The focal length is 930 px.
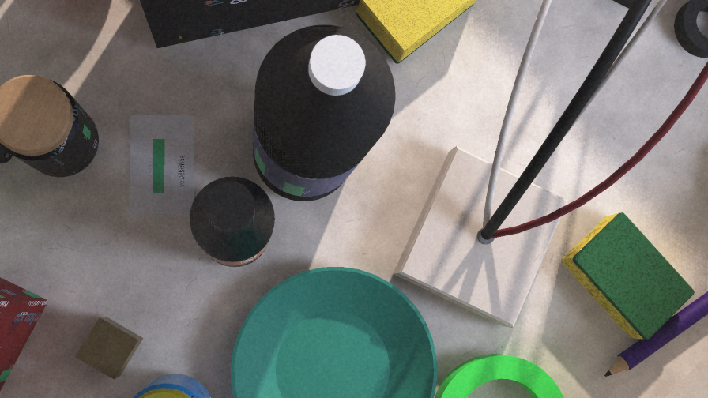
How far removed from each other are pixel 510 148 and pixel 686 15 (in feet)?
0.663

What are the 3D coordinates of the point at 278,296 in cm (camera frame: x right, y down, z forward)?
(-6.3, 8.1, 77.5)

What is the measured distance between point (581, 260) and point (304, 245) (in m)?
0.237

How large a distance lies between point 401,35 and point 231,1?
0.488ft

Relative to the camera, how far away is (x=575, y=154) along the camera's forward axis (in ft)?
2.751

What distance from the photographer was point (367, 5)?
79.0 centimetres

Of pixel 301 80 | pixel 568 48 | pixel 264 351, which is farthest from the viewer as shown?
pixel 568 48

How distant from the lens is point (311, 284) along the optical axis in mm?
781

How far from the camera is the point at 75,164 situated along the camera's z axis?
74.9cm

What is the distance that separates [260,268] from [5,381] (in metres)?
0.227

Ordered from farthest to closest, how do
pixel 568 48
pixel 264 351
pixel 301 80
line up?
pixel 568 48 → pixel 264 351 → pixel 301 80

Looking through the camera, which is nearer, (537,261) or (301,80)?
(301,80)

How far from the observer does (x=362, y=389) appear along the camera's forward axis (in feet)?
2.595

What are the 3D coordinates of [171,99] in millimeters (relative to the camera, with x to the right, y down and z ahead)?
(-157, -85, 803)

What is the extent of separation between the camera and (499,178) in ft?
2.601

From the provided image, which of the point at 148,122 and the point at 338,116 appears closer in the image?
the point at 338,116

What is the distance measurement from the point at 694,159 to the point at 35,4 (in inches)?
23.61

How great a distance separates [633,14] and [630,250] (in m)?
0.250

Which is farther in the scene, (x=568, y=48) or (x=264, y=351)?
(x=568, y=48)

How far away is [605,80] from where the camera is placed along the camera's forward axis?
657 millimetres

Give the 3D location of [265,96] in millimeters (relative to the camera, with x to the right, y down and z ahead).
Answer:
(-53, -62, 565)

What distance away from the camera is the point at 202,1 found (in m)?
0.714

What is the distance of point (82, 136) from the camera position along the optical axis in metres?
0.716
